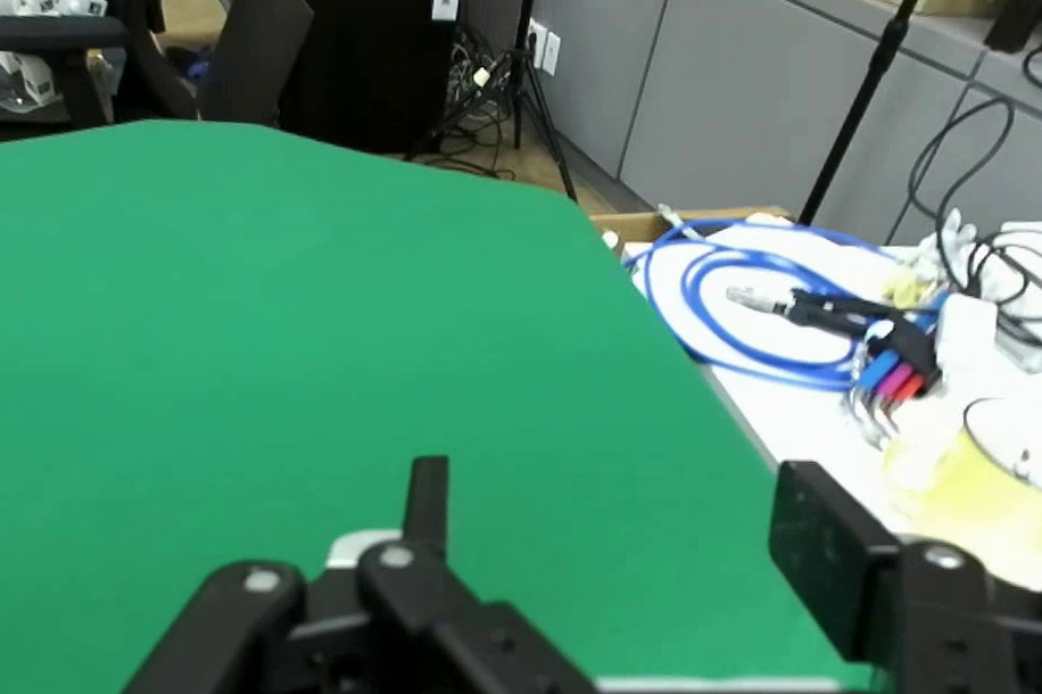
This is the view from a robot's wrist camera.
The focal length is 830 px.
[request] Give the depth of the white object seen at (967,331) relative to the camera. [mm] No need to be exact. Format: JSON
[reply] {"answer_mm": 664}
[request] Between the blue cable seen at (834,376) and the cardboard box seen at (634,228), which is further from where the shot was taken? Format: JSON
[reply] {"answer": "cardboard box"}
